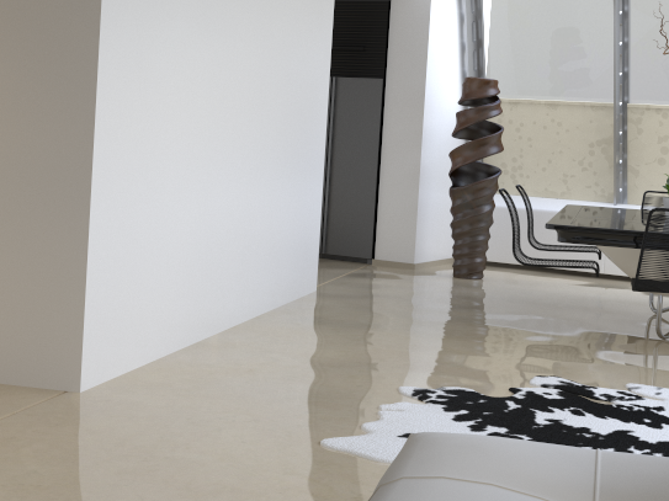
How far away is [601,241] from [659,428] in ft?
5.89

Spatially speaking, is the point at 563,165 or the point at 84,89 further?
the point at 563,165

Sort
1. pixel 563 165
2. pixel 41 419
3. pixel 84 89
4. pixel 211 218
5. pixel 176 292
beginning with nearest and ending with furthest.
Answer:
pixel 41 419, pixel 84 89, pixel 176 292, pixel 211 218, pixel 563 165

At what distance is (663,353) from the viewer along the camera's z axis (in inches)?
258

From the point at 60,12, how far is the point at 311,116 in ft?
11.1

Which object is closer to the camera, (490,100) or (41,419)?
(41,419)

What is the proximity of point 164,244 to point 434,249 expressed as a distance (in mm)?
5514

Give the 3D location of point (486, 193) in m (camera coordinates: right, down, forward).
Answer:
(1.36, -0.51, 9.71)

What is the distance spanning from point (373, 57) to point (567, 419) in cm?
631

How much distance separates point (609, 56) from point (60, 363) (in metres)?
7.23

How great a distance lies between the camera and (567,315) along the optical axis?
793cm

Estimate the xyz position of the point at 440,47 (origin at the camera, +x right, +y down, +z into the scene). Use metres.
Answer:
(1.02, -1.97, 10.43)

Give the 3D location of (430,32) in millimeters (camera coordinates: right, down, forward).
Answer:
(907, -2062, 10199)

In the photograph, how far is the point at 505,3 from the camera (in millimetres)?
10794

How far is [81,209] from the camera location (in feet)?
15.6

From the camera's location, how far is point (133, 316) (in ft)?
17.4

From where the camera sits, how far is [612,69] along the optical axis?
10.5m

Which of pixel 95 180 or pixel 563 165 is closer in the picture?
pixel 95 180

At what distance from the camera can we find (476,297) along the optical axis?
28.4 ft

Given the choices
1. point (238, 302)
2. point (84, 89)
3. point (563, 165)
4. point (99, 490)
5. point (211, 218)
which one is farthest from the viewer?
point (563, 165)

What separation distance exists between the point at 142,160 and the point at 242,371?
3.73 feet

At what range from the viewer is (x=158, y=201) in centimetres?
544

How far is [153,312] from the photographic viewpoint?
5.51 m
